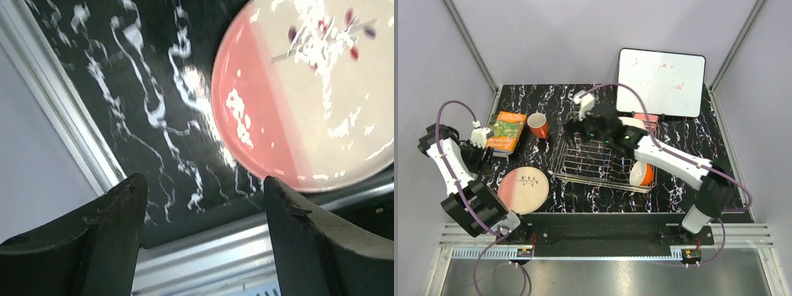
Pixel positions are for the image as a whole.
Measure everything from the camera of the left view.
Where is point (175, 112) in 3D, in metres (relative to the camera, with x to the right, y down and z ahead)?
(-0.021, -0.035, 0.317)

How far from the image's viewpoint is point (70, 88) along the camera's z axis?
1.021ft

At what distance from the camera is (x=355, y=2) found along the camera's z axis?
10.32 inches

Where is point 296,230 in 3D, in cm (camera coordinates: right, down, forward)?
(3.0, 2.5, 9.8)

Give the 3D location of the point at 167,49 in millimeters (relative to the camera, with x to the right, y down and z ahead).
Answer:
(-26, -88, 291)

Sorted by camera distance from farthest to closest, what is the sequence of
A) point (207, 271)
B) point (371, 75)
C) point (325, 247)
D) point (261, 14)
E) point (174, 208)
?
1. point (207, 271)
2. point (174, 208)
3. point (371, 75)
4. point (261, 14)
5. point (325, 247)

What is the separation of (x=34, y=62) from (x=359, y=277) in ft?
1.038

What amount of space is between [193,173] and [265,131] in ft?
0.287

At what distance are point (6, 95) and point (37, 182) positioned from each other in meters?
0.080

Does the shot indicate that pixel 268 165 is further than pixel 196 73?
Yes

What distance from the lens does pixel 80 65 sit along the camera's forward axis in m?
0.300

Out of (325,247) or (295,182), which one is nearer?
(325,247)

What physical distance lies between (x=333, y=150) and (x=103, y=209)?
0.276 meters

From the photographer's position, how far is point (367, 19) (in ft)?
0.878

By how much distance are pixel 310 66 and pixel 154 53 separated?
139 millimetres

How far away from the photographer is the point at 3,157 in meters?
0.274

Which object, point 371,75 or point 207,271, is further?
point 207,271

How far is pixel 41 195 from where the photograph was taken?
0.304 meters

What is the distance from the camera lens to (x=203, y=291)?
0.419 metres

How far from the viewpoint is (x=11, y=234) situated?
0.874ft

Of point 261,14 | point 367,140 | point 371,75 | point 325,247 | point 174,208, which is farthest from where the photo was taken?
point 174,208

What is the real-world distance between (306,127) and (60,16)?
0.799 ft

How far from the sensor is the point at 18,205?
0.278 meters
